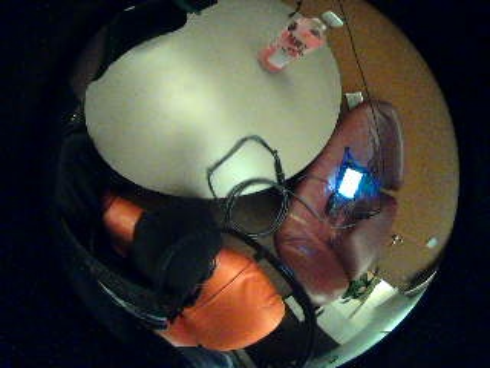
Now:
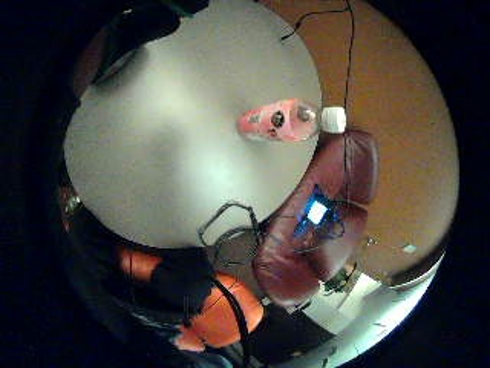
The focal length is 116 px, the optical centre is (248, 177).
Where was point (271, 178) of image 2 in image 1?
[297, 121]
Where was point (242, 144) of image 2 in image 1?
[266, 82]
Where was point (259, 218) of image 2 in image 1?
[285, 169]
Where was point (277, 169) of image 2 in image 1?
[303, 114]
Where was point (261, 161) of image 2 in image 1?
[285, 99]
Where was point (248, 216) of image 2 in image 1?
[272, 164]
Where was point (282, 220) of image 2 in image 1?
[312, 181]
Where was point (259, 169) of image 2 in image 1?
[284, 106]
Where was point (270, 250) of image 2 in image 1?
[298, 220]
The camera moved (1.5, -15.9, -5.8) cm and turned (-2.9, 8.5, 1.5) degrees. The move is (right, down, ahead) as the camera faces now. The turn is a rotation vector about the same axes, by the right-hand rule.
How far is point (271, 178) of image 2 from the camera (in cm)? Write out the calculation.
In image 1: (297, 121)
Lens distortion: too large to triangulate
Depth by eye ≈ 32.4 cm
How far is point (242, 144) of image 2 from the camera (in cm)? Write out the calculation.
In image 1: (266, 82)
Lens distortion: too large to triangulate
Depth by eye ≈ 26.0 cm
